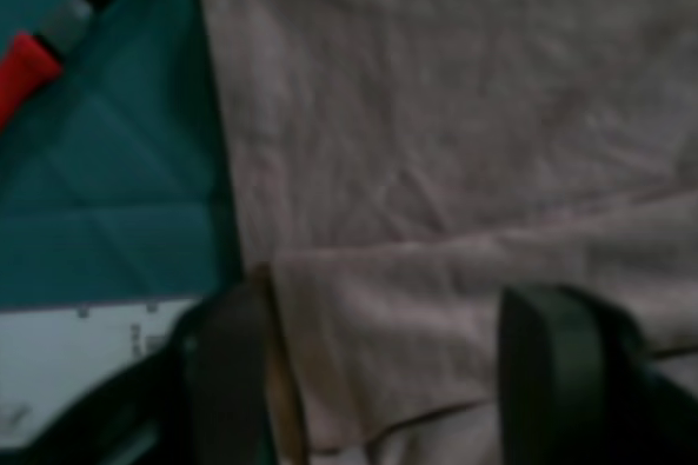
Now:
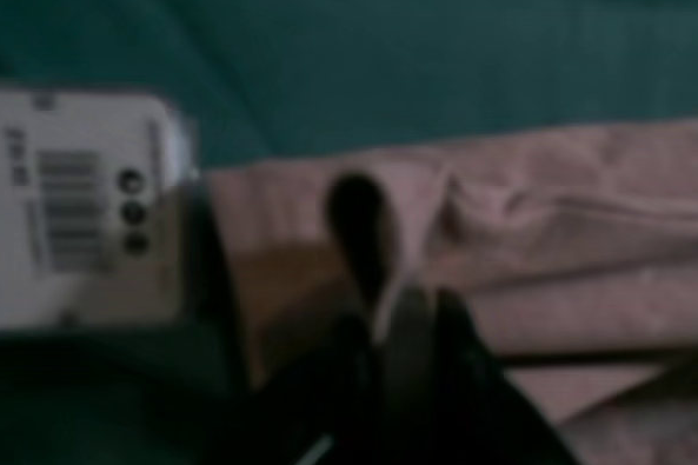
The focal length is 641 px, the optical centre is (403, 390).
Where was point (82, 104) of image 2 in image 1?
[174, 307]
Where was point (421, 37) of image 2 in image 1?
[405, 237]
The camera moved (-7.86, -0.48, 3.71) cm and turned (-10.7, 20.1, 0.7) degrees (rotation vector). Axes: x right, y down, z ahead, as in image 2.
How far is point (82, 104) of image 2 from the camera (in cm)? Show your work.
Same point in image 1: (174, 307)
Lens distortion: small
Corrected for the turn = (174, 307) rotated by (10.7, -20.1, -0.7) degrees = (-155, 150)
Disparity in x = -155 − 82 = -237 px
Pixels from centre = -155 − 403 = -558 px
Depth = (focal length × move right − pixels from centre × move ahead) ÷ disparity = (641 × (-7.86) − (-558) × 3.71) ÷ (-237) = (-5038.26 − (-2070.18)) ÷ (-237) = -2968.08 ÷ (-237) = 12.5 cm
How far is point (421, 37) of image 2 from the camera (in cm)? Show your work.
Same point in image 1: (405, 237)
Lens distortion: small
Corrected for the turn = (405, 237) rotated by (10.7, -20.1, -0.7) degrees = (159, 88)
Disparity in x = 159 − 421 = -262 px
Pixels from centre = 159 − 403 = -244 px
Depth = (focal length × move right − pixels from centre × move ahead) ÷ disparity = (641 × (-7.86) − (-244) × 3.71) ÷ (-262) = (-5038.26 − (-905.24)) ÷ (-262) = -4133.02 ÷ (-262) = 15.8 cm
